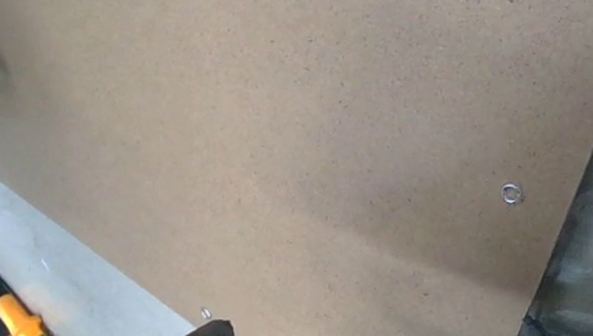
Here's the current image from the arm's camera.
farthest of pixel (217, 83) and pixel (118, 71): Pixel (118, 71)
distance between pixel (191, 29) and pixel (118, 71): 47mm
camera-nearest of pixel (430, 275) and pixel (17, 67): Pixel (430, 275)
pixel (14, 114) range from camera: 290mm
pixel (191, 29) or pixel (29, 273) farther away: Pixel (29, 273)
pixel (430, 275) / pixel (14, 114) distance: 214mm
